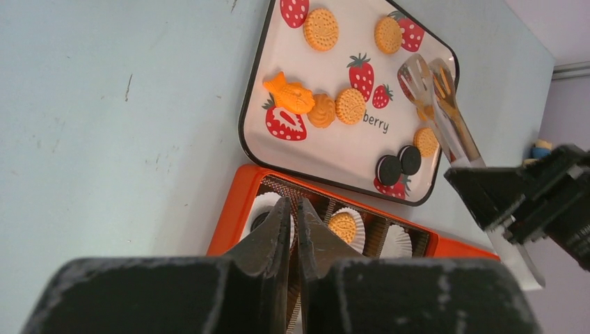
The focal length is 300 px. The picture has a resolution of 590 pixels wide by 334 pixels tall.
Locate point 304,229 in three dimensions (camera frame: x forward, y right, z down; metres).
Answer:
(0.099, 0.003, 0.020)

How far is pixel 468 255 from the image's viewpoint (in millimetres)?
627

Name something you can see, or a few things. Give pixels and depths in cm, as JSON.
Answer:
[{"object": "cookies", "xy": [350, 106], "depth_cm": 38.8}, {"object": "strawberry tray", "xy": [327, 149], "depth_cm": 38.9}]

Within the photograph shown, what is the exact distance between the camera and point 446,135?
33.8 centimetres

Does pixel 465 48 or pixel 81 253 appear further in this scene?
pixel 465 48

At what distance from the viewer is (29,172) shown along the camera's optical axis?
240 millimetres

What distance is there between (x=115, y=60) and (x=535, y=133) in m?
0.863

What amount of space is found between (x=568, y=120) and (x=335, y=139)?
716mm

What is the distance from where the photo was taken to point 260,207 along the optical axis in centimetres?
33.8

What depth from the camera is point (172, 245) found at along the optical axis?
0.304m

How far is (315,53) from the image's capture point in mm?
365

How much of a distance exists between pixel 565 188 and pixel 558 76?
0.729 m

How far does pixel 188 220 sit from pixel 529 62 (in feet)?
2.542

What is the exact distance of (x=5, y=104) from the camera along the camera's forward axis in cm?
22.9

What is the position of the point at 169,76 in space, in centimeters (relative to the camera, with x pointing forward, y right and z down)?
(28.6, -12.2, -8.9)

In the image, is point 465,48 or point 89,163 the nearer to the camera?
point 89,163

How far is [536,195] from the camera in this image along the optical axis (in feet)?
0.809

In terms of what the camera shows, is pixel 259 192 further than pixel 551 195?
Yes
